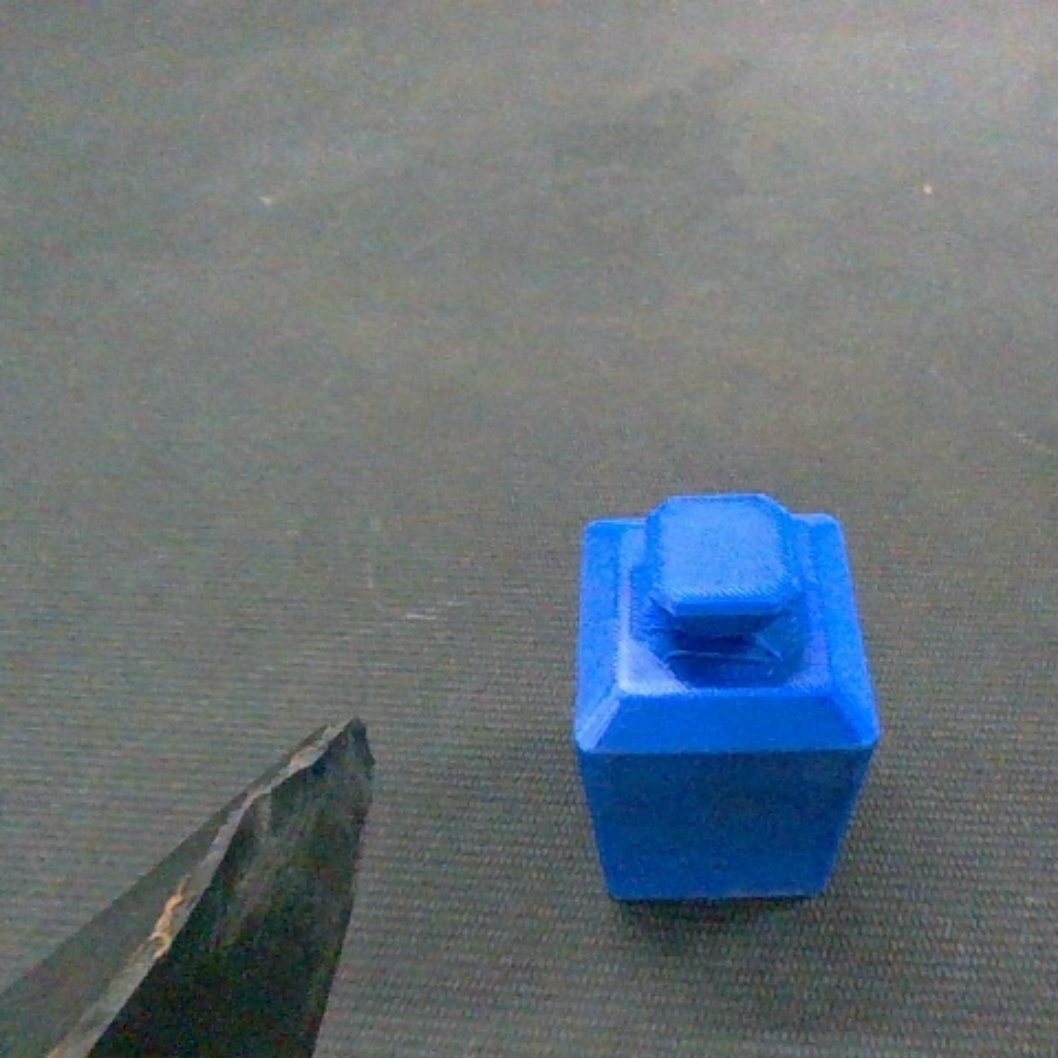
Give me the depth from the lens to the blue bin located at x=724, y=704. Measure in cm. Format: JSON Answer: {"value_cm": 13.0}
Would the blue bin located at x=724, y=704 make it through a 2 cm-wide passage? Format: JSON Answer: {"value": false}
